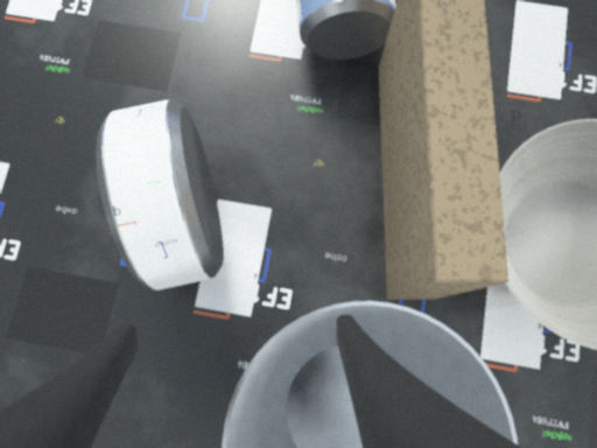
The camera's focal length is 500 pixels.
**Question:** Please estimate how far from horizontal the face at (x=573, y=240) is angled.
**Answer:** 0°

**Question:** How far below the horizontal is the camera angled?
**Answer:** 78°

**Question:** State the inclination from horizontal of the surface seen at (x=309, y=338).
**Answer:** 74°

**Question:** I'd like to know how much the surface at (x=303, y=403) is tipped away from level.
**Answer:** 0°

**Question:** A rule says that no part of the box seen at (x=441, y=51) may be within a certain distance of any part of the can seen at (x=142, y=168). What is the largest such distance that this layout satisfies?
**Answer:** 0.083 m

